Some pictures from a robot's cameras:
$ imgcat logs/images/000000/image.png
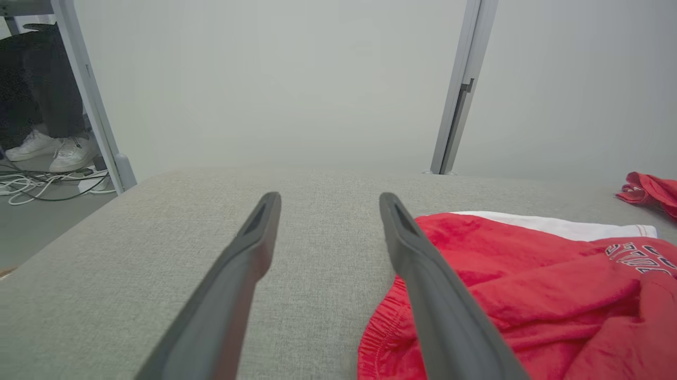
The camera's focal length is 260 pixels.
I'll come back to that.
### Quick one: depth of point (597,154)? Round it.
Roughly 0.71 m.

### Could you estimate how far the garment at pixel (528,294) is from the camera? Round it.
Roughly 0.19 m.

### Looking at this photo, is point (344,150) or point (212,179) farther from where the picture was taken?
Point (344,150).

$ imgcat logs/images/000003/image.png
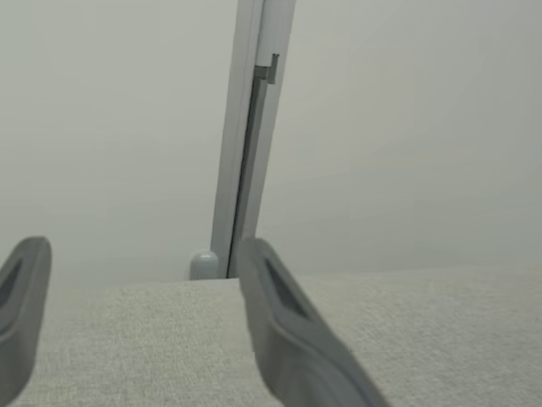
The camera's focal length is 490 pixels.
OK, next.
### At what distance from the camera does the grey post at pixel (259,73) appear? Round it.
Roughly 0.62 m.

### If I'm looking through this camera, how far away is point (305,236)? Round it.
Roughly 0.72 m.

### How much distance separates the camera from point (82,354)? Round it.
Roughly 0.26 m.

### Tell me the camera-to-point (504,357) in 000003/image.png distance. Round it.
Roughly 0.32 m.

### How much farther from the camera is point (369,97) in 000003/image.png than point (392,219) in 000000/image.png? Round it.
0.58 m.

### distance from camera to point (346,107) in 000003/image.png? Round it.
Roughly 0.66 m.

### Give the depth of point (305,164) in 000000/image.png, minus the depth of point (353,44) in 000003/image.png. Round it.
0.15 m.

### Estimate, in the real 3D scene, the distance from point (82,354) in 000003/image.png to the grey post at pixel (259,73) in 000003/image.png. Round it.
Roughly 0.44 m.

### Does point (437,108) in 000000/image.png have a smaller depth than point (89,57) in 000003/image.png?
Nope.

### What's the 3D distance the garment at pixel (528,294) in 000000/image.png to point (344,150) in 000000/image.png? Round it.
Roughly 0.61 m.

